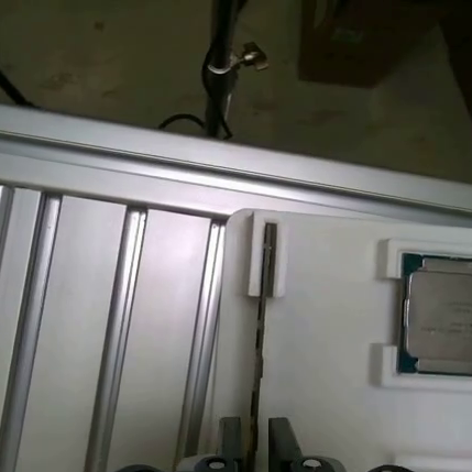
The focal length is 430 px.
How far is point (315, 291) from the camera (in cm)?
19.6
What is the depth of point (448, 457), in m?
0.194
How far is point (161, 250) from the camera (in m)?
0.202
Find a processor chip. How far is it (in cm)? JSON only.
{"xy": [450, 329], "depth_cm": 18.7}
